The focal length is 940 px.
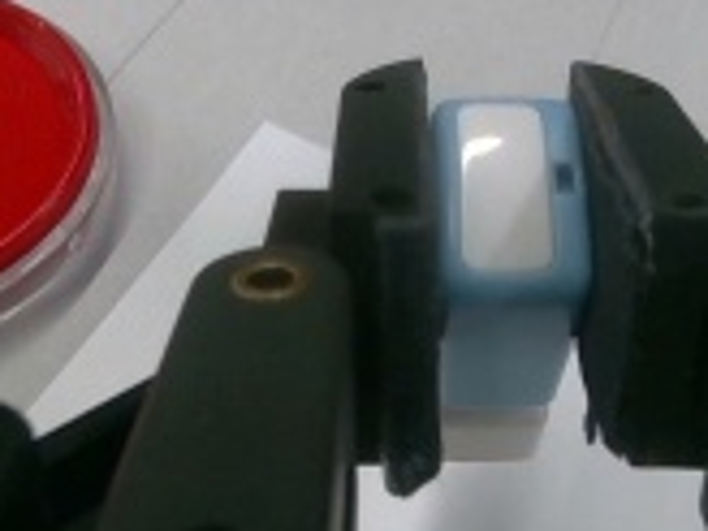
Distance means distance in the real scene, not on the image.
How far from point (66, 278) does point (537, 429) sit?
0.098m

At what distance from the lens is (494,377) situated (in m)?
0.107

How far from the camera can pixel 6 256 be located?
0.164 metres

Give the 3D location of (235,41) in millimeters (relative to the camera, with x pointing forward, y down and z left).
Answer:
(212, -51, 26)

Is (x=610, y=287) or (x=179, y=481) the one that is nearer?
(x=179, y=481)

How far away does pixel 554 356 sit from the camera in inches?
4.08

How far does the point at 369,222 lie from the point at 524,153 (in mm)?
26

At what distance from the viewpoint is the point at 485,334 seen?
100mm

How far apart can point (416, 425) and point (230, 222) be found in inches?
4.07

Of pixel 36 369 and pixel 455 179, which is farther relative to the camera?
pixel 36 369

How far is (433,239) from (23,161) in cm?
11.4

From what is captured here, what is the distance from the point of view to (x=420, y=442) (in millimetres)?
91

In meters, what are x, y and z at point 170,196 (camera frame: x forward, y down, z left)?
(0.189, -0.014, 0.036)

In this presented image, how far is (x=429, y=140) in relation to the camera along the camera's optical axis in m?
0.100

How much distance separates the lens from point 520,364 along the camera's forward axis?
104mm

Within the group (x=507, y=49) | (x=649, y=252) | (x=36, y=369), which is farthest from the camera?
(x=507, y=49)

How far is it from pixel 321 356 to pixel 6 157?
4.91 inches

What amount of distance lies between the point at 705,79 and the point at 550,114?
0.131m

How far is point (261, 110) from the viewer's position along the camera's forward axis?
0.663ft

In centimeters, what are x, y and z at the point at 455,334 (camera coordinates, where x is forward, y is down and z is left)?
(10.0, 0.7, -1.1)

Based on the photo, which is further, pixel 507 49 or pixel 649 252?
pixel 507 49

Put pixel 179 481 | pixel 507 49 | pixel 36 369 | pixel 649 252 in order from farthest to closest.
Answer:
pixel 507 49 > pixel 36 369 > pixel 649 252 > pixel 179 481

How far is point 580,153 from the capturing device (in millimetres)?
101
